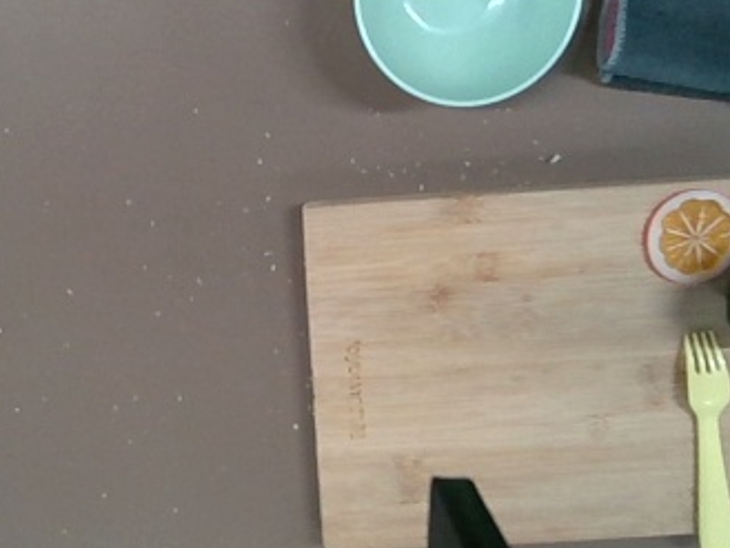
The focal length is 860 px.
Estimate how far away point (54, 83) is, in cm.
52.0
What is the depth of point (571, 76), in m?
0.51
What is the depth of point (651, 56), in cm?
48.2
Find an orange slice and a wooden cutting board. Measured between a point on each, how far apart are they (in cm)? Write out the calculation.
Orange slice: pixel (695, 227), depth ≈ 50.8 cm
Wooden cutting board: pixel (493, 331), depth ≈ 52.8 cm
Difference across the image ≈ 13.2 cm
Depth difference = 52.8 − 50.8 = 2.0 cm
Total distance = √(difference across the image² + depth difference²) = √(13.2² + 2.0²) = 13.4 cm
